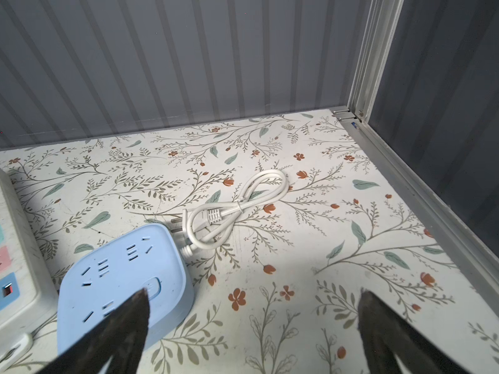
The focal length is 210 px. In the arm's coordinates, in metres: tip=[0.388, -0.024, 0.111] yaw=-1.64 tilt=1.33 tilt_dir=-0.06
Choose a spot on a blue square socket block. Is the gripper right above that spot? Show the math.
Blue square socket block: at (137, 261)
Where the gripper would land: (259, 359)
Error right in the picture ≈ -0.110 m
Error up in the picture ≈ 0.064 m
Picture right, in the arm's axes = (cos(yaw), sin(yaw)) = (cos(-1.64), sin(-1.64)) = (-0.069, -0.998)
Picture up, in the arm's axes = (-sin(yaw), cos(yaw)) = (0.998, -0.069)
Move = error right · picture right + error up · picture up = -0.110 · (-0.069, -0.998) + 0.064 · (0.998, -0.069) = (0.071, 0.105) m
Target = tip + move = (0.388, -0.024) + (0.071, 0.105) = (0.459, 0.081) m
Distance to move = √(0.071² + 0.105²) = 0.127 m
Lined up (within 0.02 m)? 0.127 ≥ 0.02, so no
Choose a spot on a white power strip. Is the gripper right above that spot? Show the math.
White power strip: at (10, 290)
Where the gripper would land: (259, 359)
Error right in the picture ≈ -0.219 m
Error up in the picture ≈ 0.045 m
Picture right, in the arm's axes = (cos(yaw), sin(yaw)) = (cos(-1.64), sin(-1.64)) = (-0.069, -0.998)
Picture up, in the arm's axes = (-sin(yaw), cos(yaw)) = (0.998, -0.069)
Move = error right · picture right + error up · picture up = -0.219 · (-0.069, -0.998) + 0.045 · (0.998, -0.069) = (0.060, 0.215) m
Target = tip + move = (0.388, -0.024) + (0.060, 0.215) = (0.448, 0.191) m
Distance to move = √(0.060² + 0.215²) = 0.223 m
Lined up (within 0.02 m)? 0.223 ≥ 0.02, so no
